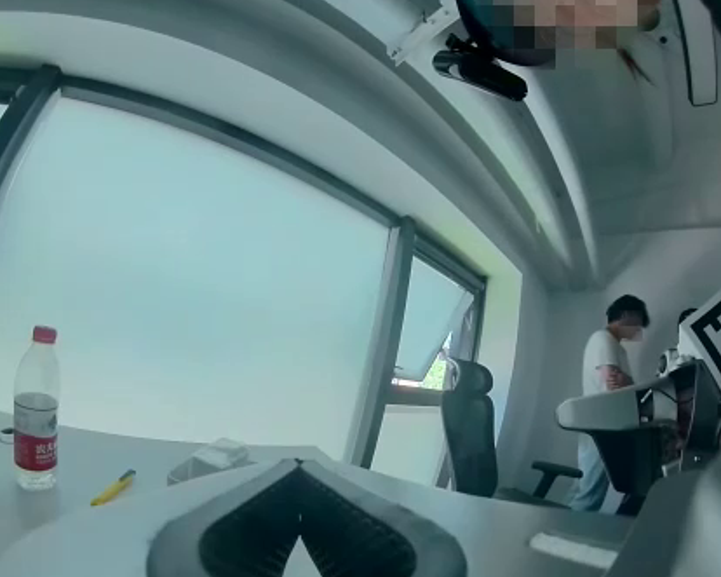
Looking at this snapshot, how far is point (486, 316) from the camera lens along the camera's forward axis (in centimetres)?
183.4

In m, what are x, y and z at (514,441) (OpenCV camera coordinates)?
(1.274, 1.133, 1.786)

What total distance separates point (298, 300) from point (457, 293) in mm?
1319

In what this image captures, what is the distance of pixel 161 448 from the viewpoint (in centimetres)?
37.9

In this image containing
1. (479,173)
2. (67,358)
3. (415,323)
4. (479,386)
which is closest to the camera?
(67,358)

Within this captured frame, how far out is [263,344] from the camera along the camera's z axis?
0.93 metres

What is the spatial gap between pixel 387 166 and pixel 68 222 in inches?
45.00

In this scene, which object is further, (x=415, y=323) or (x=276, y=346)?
(x=415, y=323)

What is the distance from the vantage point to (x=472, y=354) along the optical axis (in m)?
1.80

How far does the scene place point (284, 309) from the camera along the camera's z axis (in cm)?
100.1

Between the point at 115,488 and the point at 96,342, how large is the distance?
58.8 cm

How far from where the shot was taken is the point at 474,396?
1.15 meters

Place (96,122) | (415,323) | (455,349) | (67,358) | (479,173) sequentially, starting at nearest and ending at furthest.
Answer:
(67,358) → (96,122) → (479,173) → (415,323) → (455,349)

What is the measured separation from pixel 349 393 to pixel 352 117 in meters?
1.13

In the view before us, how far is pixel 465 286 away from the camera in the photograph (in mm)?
1828

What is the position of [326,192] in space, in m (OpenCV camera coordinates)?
(-0.142, -0.438, 1.182)

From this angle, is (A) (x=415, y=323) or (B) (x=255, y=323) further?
(A) (x=415, y=323)

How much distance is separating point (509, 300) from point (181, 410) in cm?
197.4

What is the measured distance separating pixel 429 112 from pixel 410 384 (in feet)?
5.22

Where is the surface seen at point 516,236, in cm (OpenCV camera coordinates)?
(105.2, -37.0, 173.9)

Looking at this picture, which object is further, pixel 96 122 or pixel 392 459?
pixel 392 459

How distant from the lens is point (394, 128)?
0.99m

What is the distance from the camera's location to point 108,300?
0.58 m
